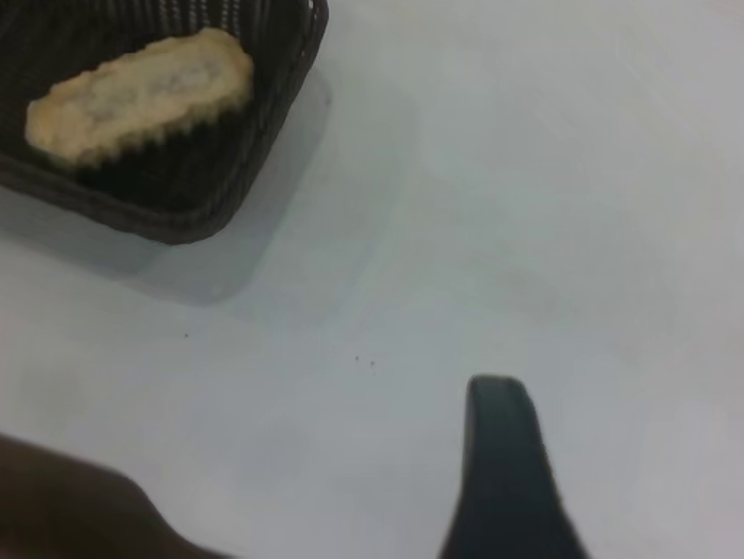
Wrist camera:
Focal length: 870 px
What size is the bread along its longest edge (cm)?
Answer:
About 14.6 centimeters
Give me the width of the bread, please. (Unit: cm)
Answer:
About 6.1 centimeters
Depth estimate for the bread, please. (Unit: cm)
Answer:
About 53.6 centimeters
What's the 3D distance the basket at x=300, y=12 to the bread at x=142, y=92 (cm)?
Answer:
About 10.8 centimeters
